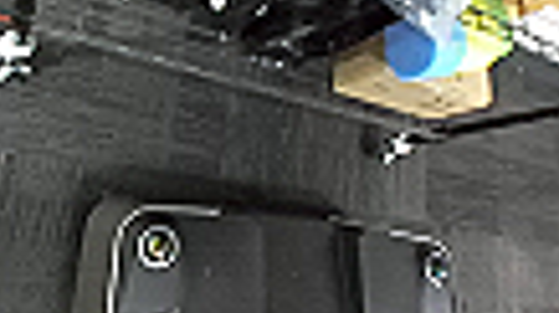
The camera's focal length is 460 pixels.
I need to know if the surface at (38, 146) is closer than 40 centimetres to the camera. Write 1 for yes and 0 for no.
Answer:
0
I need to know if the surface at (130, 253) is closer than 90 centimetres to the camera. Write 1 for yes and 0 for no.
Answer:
1
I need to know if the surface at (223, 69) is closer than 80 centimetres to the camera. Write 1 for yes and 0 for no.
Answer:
0
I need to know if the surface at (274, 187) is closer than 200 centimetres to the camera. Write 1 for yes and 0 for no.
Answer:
1
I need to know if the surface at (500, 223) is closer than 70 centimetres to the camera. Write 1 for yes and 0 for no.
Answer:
0
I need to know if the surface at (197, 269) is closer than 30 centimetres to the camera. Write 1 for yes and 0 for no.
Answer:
0
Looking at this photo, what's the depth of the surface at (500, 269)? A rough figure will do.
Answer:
Maybe 143 centimetres.
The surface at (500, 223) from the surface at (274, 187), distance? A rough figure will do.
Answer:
Somewhere around 80 centimetres.
